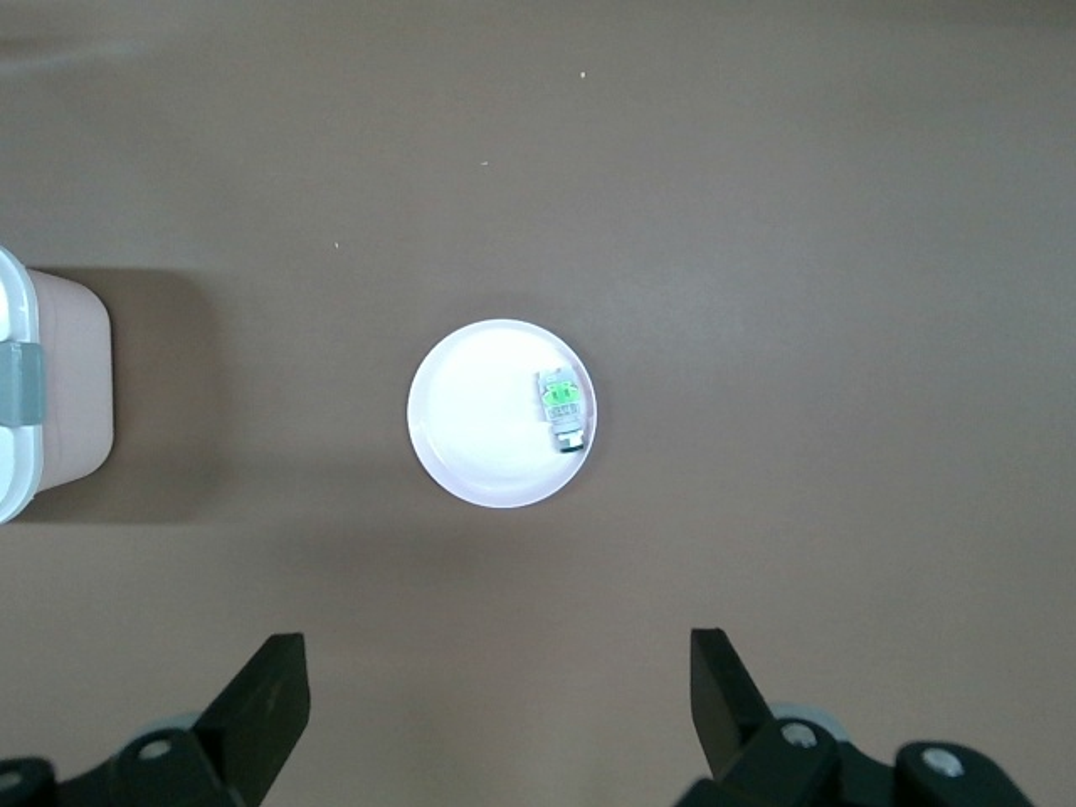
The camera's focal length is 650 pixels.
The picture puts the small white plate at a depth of 64.6cm.
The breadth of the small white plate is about 18.4cm.
